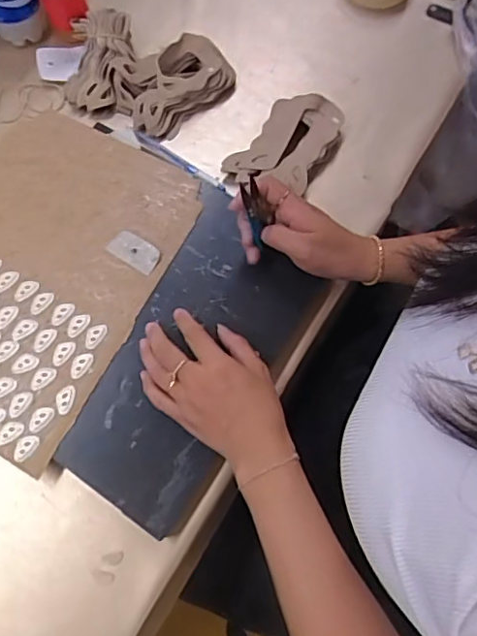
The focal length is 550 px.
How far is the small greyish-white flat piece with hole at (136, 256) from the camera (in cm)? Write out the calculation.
Edges: (114, 238), (156, 265)
True span ~ 5.1 cm
Apparent span = sqrt((156 - 114)**2 + (265 - 238)**2) = 50 px
Distance = focal length * true span / apparent span = 550 * 5.1 / 50 = 56.1 cm
